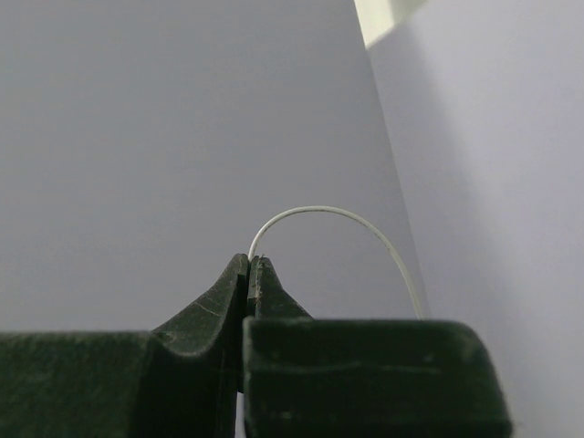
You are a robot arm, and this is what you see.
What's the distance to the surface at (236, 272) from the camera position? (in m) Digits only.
0.121

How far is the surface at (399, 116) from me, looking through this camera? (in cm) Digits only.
67.1

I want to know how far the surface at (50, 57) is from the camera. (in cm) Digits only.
61.2

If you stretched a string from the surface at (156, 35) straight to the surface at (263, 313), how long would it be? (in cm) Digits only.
67.7

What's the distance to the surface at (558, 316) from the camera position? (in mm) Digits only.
422

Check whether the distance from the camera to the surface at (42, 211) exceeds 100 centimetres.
no

